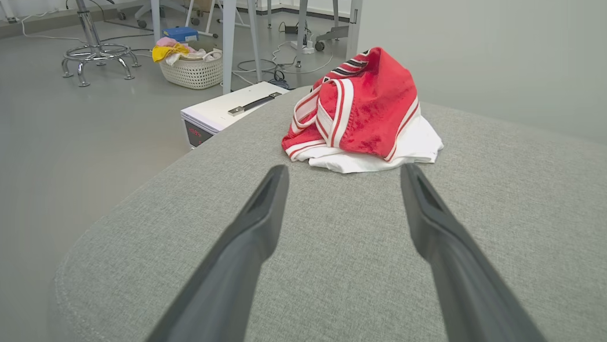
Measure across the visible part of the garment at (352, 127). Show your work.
True size ≈ 15.9 cm
Edges: (290, 157), (417, 98)
Size in pixels = sqrt((417 - 290)^2 + (157 - 98)^2) = 140 px
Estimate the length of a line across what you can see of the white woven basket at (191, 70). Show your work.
True size ≈ 13.4 cm
Edges: (191, 59), (192, 88)
Size in pixels = sqrt((192 - 191)^2 + (88 - 59)^2) = 29 px
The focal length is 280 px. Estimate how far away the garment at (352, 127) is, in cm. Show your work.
Depth = focal length * true size / size in pixels = 280 * 15.9 / 140 = 31.8 cm
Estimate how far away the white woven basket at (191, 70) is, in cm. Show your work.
Depth = focal length * true size / size in pixels = 280 * 13.4 / 29 = 129.4 cm
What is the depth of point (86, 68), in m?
1.527
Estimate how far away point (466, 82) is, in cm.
67.4
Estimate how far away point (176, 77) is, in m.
1.279
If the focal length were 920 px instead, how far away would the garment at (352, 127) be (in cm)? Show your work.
Depth = focal length * true size / size in pixels = 920 * 15.9 / 140 = 104.5 cm
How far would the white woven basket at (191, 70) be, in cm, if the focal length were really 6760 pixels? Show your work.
Depth = focal length * true size / size in pixels = 6760 * 13.4 / 29 = 3123.6 cm
